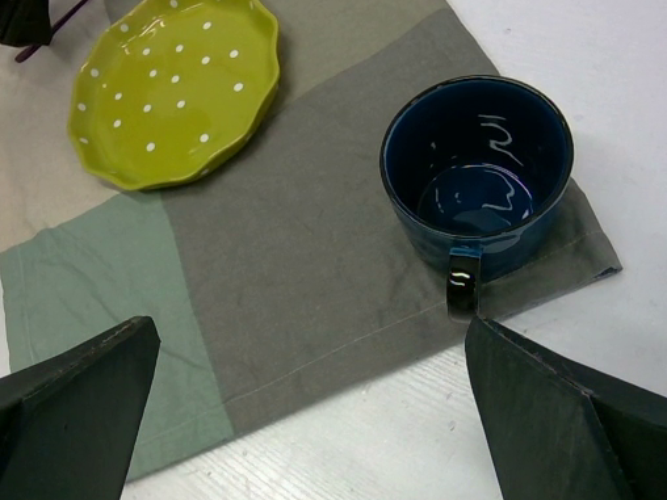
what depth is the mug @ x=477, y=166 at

0.326 m

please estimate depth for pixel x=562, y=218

0.305 m

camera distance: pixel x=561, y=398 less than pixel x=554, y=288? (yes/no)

yes

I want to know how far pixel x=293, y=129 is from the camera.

0.382 m

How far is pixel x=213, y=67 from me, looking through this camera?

0.420 m

